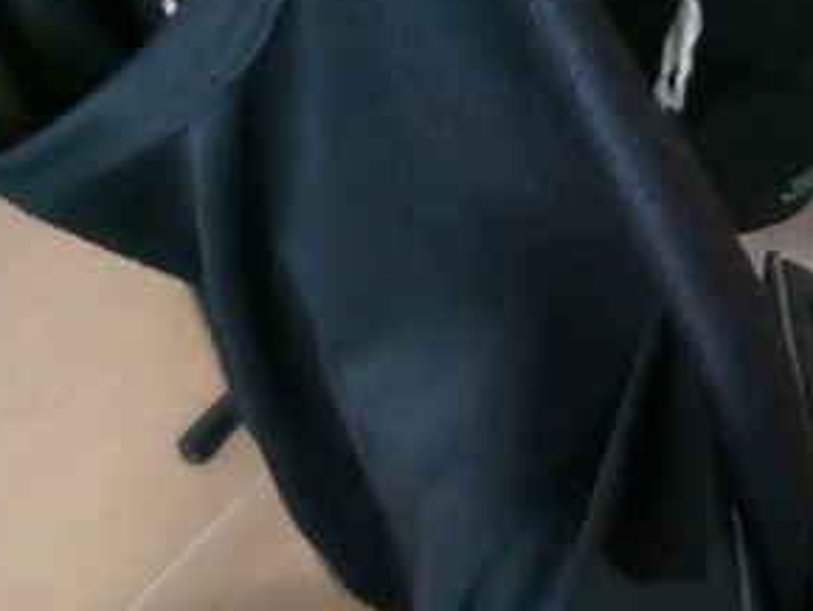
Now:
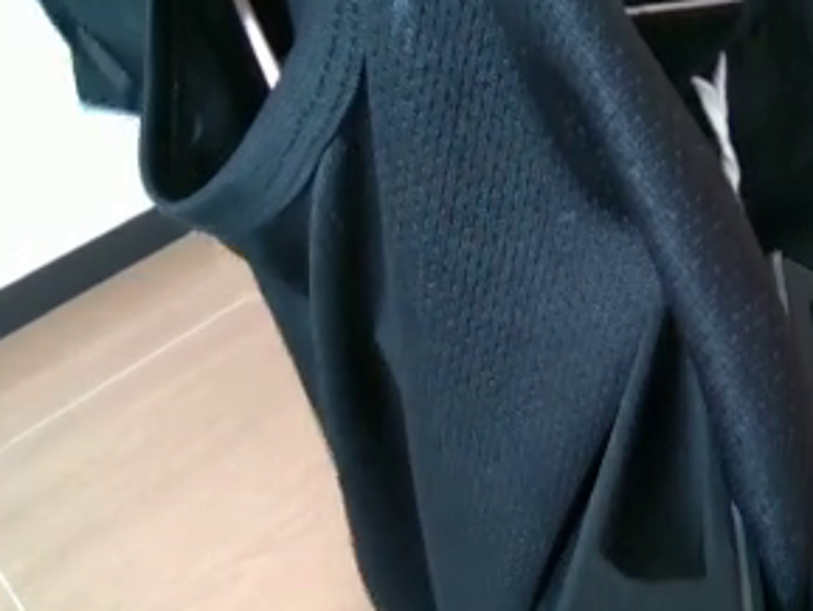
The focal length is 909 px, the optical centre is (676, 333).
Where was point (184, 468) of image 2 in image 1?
out of view
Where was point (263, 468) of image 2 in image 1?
[4, 317]
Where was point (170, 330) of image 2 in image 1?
out of view
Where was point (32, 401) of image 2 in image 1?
out of view
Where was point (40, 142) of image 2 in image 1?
out of view
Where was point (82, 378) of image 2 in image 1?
out of view
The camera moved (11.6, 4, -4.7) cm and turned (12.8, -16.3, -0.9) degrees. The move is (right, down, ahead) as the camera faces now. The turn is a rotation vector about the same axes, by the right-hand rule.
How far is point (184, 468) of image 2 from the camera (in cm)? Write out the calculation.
Match in image 1: out of view, so can't triangulate
Estimated depth ~ 134.8 cm
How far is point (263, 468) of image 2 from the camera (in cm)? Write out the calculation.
Match in image 1: (4, 317)
Lens distortion: too large to triangulate
Estimated depth ~ 135.0 cm
